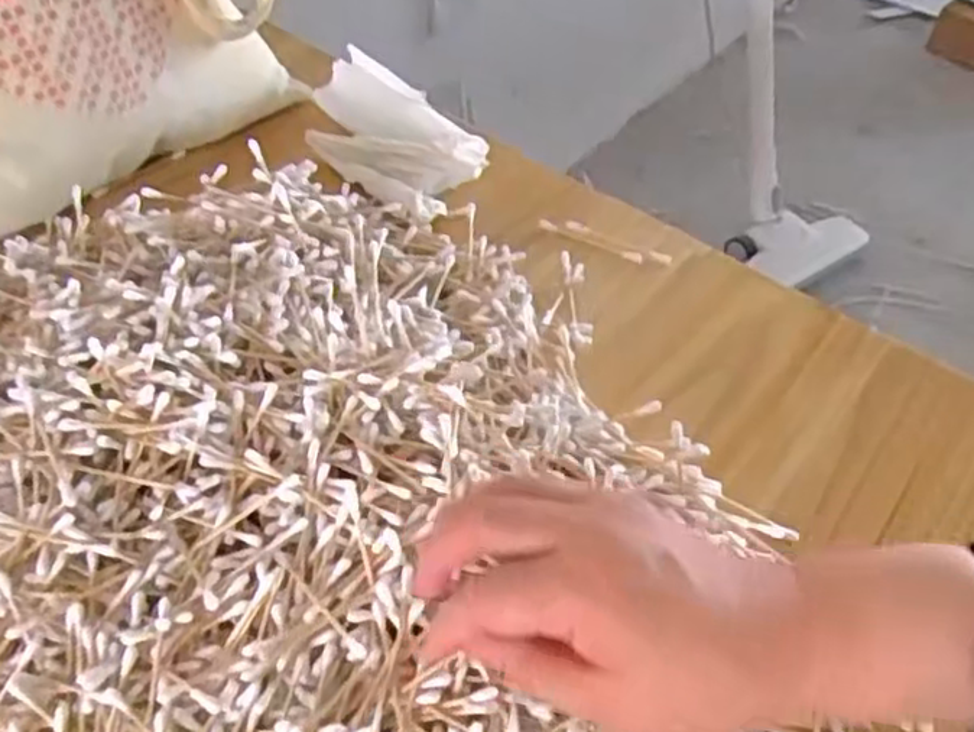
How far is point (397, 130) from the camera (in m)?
0.649
